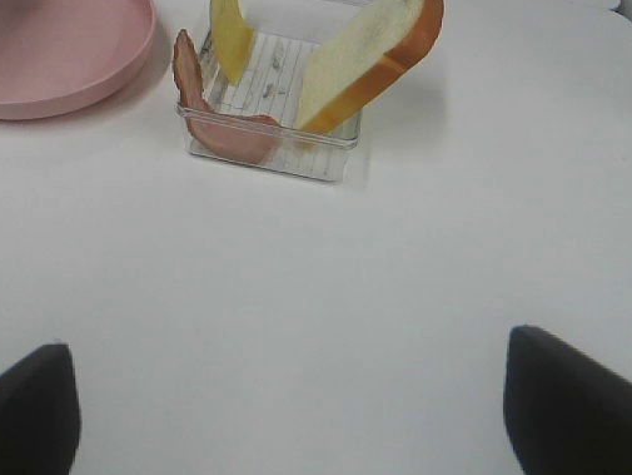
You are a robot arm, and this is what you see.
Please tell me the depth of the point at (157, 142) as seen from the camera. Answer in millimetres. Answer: 474 millimetres
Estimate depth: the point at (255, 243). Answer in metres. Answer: 0.428 metres
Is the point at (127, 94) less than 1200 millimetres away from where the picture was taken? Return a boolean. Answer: true
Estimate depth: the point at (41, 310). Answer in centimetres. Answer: 37.6 centimetres
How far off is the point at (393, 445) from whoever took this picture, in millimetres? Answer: 357 millimetres
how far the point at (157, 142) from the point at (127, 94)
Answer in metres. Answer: 0.061 metres
